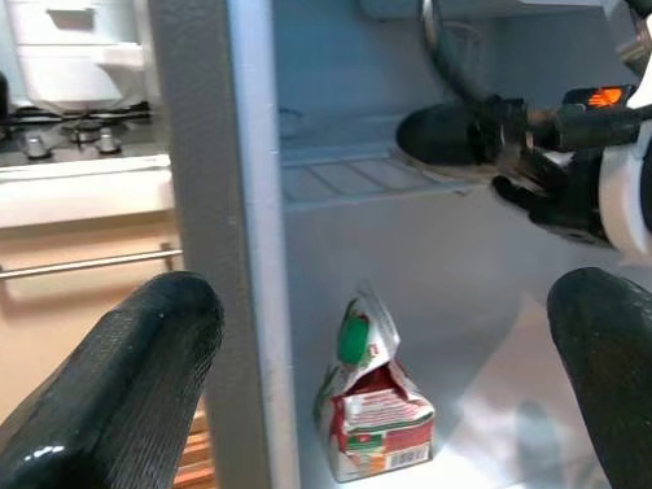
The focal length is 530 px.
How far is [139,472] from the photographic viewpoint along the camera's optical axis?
6.7 centimetres

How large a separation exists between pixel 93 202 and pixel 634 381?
0.583m

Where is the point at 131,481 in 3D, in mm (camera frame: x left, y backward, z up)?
(24, -65, -29)

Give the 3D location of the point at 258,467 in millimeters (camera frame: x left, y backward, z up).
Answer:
(29, -221, -95)

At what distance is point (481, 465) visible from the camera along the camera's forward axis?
0.331m

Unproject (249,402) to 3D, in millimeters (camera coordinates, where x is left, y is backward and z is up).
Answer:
(30, -208, -63)

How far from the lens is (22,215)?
1.820ft

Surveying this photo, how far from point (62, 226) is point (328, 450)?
0.405 m

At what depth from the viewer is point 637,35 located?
19.1 centimetres

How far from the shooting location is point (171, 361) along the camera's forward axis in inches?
3.01

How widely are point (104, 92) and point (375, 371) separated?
64.3 centimetres

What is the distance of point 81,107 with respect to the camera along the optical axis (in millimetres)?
788

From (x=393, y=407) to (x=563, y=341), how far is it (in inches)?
9.78

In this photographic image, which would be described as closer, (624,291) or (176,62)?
(624,291)

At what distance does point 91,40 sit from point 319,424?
648 mm

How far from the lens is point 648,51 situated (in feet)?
0.604

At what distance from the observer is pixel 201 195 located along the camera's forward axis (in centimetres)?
17.5

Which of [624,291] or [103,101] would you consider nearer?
[624,291]

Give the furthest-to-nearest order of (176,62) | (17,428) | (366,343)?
(366,343) → (176,62) → (17,428)

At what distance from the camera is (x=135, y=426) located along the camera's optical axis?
0.065 meters

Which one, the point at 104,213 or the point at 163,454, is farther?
the point at 104,213

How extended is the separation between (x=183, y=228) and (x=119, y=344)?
0.114 metres

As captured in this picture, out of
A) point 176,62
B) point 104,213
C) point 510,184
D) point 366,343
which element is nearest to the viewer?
point 176,62
